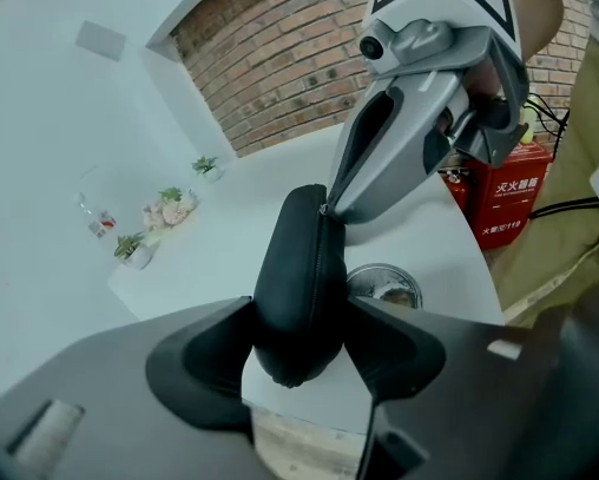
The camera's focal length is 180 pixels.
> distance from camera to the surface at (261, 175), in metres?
approx. 0.395 m
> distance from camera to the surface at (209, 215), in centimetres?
approx. 36.6 cm
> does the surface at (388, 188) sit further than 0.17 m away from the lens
no
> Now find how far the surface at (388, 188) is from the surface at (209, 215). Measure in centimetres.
approx. 37.6 cm
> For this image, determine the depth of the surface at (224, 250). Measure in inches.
approx. 10.0 in
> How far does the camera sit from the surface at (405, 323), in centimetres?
approx. 7.3 cm
